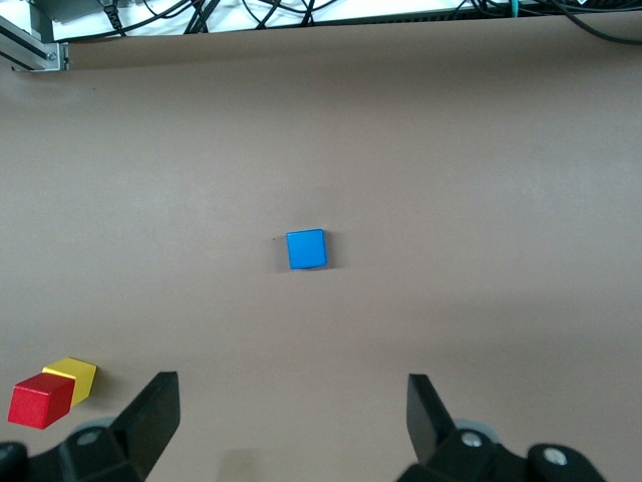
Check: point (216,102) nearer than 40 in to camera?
Yes
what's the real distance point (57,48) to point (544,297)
Around 31.7 in
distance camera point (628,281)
Around 21.7 in
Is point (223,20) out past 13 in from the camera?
Yes
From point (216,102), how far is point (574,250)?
Around 22.2 in
